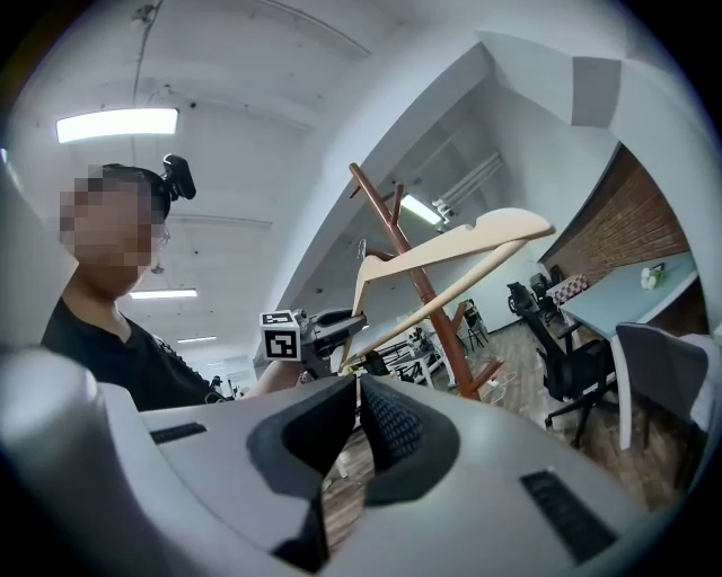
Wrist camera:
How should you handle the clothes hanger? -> Grip it firmly by its wooden frame and keep it clear of the stand's pegs as you move it.
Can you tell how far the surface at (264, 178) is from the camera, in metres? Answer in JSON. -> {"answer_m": 1.76}
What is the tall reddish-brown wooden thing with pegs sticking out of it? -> It looks like a coat stand for hanging clothes.
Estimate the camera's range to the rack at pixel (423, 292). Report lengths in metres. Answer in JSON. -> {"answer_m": 0.34}
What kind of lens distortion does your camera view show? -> Strong fisheye distortion with dark corners
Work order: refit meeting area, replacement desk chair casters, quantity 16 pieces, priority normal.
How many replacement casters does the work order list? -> 16 pieces
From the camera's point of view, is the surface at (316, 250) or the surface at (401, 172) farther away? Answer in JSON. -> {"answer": "surface at (401, 172)"}
